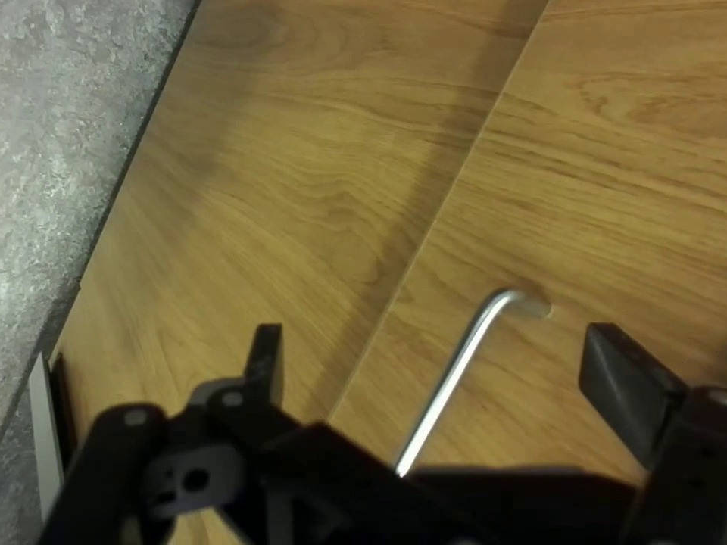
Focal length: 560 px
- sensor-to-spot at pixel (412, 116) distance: 0.315 m
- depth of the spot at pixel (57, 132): 0.768 m
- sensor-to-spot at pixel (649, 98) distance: 0.208 m
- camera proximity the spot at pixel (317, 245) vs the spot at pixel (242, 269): the spot at pixel (317, 245)
